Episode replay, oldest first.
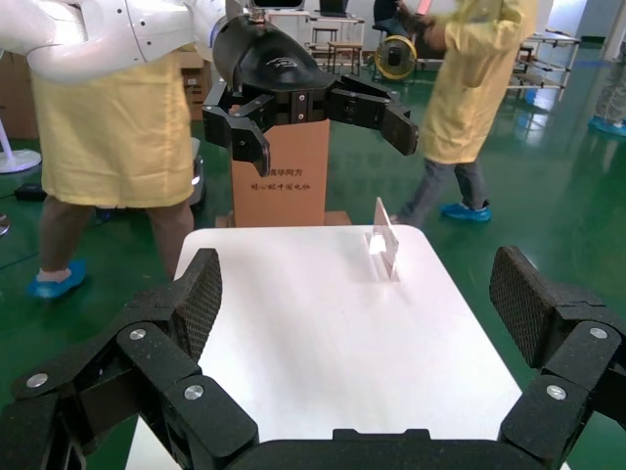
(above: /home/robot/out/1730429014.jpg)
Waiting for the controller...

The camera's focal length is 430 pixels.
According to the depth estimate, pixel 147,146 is 47 in from the camera.
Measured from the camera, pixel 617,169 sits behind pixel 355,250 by 79 in.
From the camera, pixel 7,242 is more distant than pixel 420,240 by 45 in.
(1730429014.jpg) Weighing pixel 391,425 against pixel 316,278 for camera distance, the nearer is pixel 391,425.
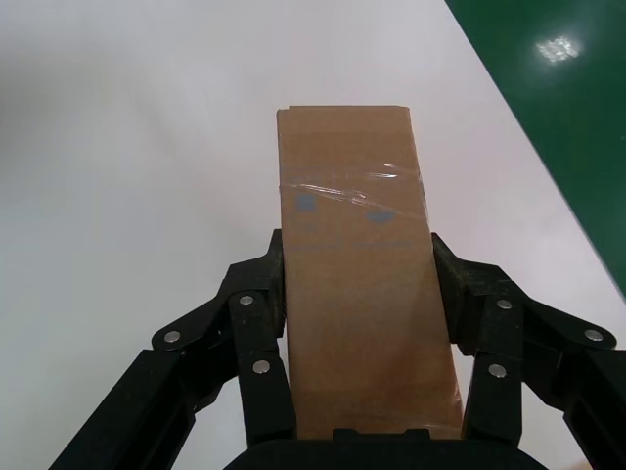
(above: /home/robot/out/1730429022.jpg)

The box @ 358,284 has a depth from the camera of 5 in.
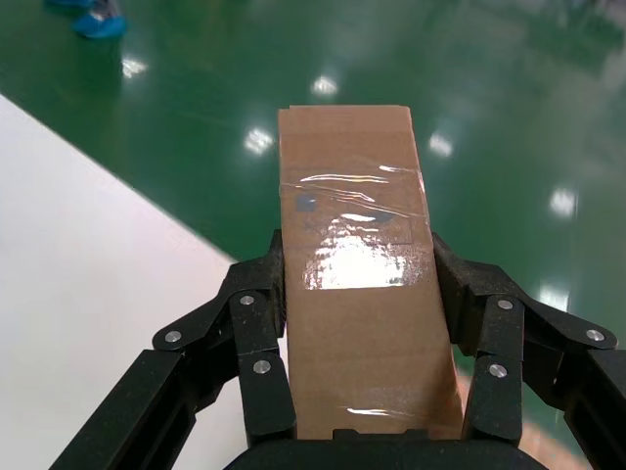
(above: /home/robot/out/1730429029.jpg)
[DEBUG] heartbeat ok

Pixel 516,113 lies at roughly 43 in from the camera.
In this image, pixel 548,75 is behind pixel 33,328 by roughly 22 in.
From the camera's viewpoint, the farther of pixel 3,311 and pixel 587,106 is pixel 587,106.
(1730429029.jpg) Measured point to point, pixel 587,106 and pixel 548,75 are 6 in apart.
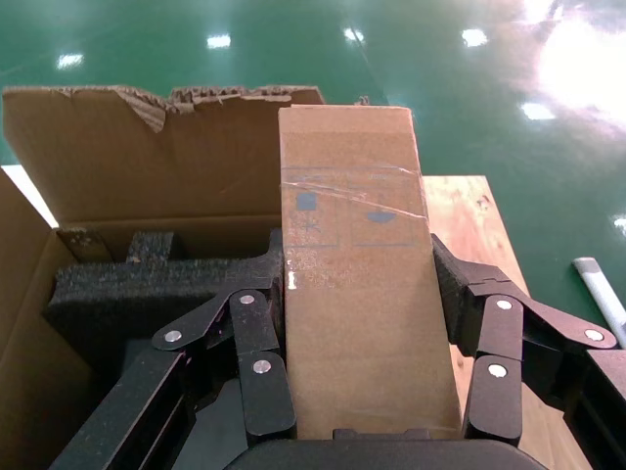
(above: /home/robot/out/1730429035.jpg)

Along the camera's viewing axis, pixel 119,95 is 13 in out.
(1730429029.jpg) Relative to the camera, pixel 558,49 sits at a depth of 51 in.
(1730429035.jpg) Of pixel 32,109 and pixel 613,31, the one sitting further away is pixel 613,31.
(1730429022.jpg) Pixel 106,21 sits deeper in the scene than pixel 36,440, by 6 in.
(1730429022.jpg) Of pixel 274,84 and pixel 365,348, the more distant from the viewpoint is pixel 274,84.
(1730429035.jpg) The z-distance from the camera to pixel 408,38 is 78 in.
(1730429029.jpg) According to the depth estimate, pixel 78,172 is 32 in from the camera.
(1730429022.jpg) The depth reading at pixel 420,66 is 18 in.
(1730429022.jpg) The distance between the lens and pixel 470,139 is 17 in.
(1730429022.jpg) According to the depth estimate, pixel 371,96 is 17 in from the camera.
